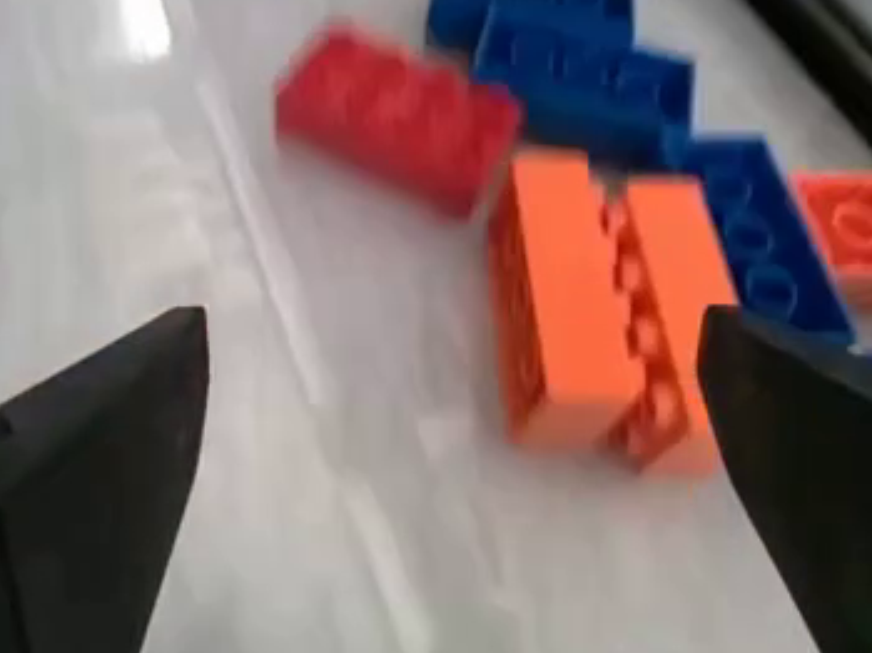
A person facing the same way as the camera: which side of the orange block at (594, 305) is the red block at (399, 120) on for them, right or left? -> left
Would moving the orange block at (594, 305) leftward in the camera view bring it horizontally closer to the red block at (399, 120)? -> yes
